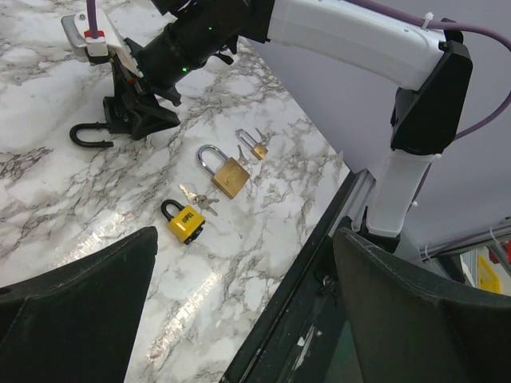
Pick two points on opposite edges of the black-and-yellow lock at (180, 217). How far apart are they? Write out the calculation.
True span ~ 4.5 cm
Edges: (170, 230), (190, 206)
Span in the image = sqrt((190 - 170)**2 + (230 - 206)**2) = 31 px
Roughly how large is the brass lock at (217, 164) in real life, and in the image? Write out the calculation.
True span ~ 10.3 cm
Edges: (200, 147), (241, 188)
Span in the image = sqrt((241 - 200)**2 + (188 - 147)**2) = 58 px
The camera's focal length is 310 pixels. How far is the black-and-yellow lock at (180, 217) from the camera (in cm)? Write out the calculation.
Distance = focal length * true span / span in the image = 310 * 4.5 / 31 = 45.0 cm
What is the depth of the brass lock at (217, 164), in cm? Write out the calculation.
Distance = focal length * true span / span in the image = 310 * 10.3 / 58 = 55.1 cm
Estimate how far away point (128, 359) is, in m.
0.119
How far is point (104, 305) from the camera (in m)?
0.100
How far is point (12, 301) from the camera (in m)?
0.066
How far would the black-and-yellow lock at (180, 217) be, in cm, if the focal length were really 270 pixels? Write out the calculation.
Distance = focal length * true span / span in the image = 270 * 4.5 / 31 = 39.2 cm
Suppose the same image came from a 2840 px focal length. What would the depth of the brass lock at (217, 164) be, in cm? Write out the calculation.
Distance = focal length * true span / span in the image = 2840 * 10.3 / 58 = 504.3 cm
